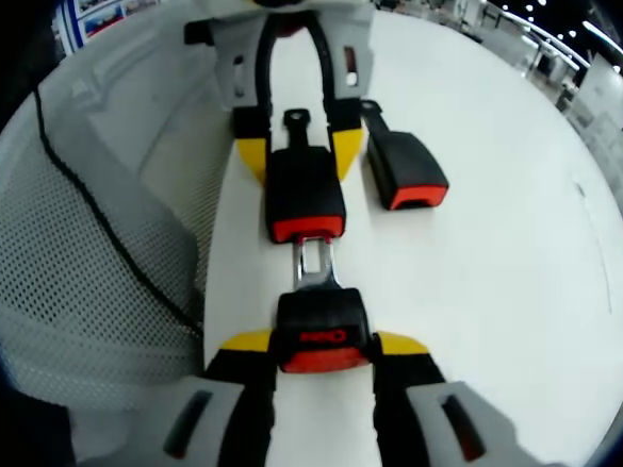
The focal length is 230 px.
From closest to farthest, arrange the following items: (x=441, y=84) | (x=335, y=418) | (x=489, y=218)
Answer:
(x=335, y=418)
(x=489, y=218)
(x=441, y=84)

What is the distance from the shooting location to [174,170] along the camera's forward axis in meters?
1.249

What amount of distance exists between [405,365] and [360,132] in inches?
5.44

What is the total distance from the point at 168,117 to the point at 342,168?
2.055m

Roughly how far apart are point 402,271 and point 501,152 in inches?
9.50

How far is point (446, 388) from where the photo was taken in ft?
0.168

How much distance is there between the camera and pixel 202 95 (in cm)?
168.9

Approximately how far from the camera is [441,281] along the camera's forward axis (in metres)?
0.142

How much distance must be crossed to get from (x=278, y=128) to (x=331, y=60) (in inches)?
4.76

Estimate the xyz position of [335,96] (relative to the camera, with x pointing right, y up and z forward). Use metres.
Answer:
(0.015, 0.085, 0.121)

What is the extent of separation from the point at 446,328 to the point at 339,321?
0.083m

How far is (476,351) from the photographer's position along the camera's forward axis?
0.116 metres

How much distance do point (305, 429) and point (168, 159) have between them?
1.695 m

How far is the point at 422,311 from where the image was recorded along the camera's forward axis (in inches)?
5.25

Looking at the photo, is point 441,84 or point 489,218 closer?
point 489,218

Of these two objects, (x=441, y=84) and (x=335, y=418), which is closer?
(x=335, y=418)

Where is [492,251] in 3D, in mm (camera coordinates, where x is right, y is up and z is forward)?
(156, -15, 150)

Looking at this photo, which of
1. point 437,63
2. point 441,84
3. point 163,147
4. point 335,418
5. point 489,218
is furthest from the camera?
point 163,147

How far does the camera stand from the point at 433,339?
0.407 feet

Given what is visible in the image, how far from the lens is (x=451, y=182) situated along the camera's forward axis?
0.594 ft

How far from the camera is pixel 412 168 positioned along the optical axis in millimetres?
146

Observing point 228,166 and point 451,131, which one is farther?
point 451,131

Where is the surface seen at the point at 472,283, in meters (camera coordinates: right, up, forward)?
(0.124, -0.038, 0.139)
